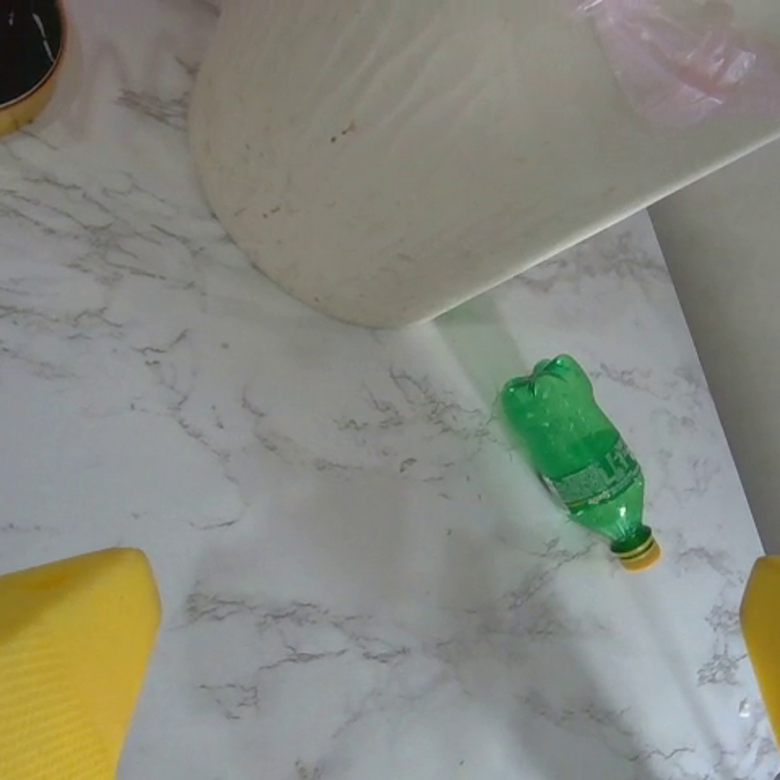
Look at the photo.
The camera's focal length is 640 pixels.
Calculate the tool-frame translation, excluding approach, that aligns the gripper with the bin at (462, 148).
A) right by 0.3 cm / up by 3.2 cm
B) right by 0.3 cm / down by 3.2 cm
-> A) right by 0.3 cm / up by 3.2 cm
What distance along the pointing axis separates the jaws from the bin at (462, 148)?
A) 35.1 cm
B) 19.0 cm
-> B) 19.0 cm
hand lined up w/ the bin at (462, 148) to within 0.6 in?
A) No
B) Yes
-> A) No
